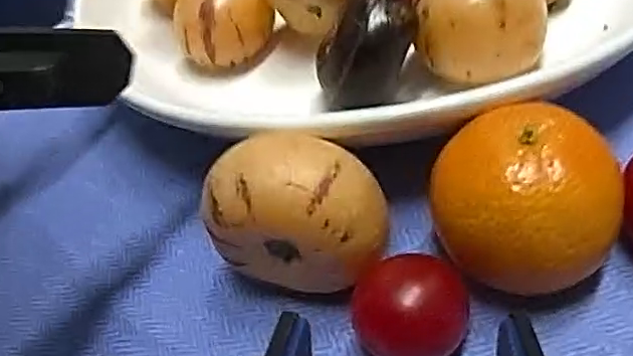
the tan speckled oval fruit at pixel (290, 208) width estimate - 4.5cm
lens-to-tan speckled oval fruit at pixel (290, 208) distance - 13.3cm
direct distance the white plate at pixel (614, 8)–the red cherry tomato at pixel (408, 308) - 14.0cm
